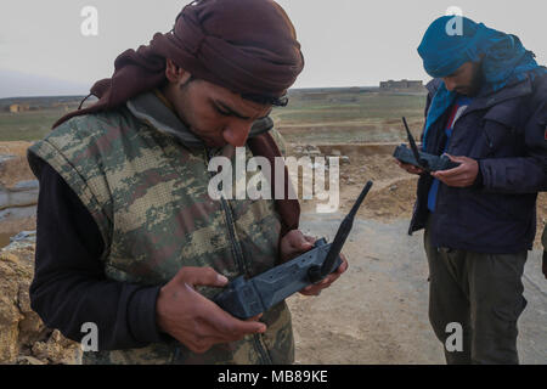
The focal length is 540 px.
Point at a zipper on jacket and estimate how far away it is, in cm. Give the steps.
Location: (240, 261)
Endpoints: (206, 147), (269, 364)
Size in pixels = √((269 - 206)² + (364 - 147)²) = 226 px
True size ≈ 42.7 cm
Depth = focal length × true size / size in pixels = 540 × 42.7 / 226 = 102.0 cm
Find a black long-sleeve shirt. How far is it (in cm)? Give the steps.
Location: (84, 276)
Endpoints: (40, 159), (125, 347)
Size in pixels = √((125 - 40)² + (347 - 159)²) = 206 px
True size ≈ 33.4 cm
Depth = focal length × true size / size in pixels = 540 × 33.4 / 206 = 87.6 cm
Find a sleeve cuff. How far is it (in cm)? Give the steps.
Location: (145, 316)
Endpoints: (141, 289), (148, 342)
Size in pixels = √((148 - 141)² + (342 - 289)²) = 53 px
True size ≈ 8.4 cm
Depth = focal length × true size / size in pixels = 540 × 8.4 / 53 = 85.6 cm
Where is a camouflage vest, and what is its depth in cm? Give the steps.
Location: (168, 224)
Endpoints: (78, 117), (282, 362)
Size in pixels = √((282 - 78)² + (362 - 117)²) = 319 px
True size ≈ 55.6 cm
Depth = focal length × true size / size in pixels = 540 × 55.6 / 319 = 94.1 cm
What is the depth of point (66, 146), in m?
0.854
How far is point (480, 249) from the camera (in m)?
1.478
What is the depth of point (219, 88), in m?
0.907
